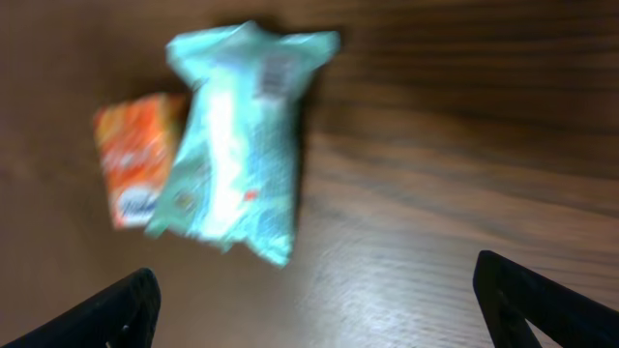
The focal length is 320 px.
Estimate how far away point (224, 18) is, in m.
0.182
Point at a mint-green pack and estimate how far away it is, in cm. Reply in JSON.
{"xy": [246, 67], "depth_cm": 13.8}
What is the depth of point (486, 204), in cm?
14.4
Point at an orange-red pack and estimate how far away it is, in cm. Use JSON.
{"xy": [136, 125], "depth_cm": 17.6}
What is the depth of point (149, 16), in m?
0.202
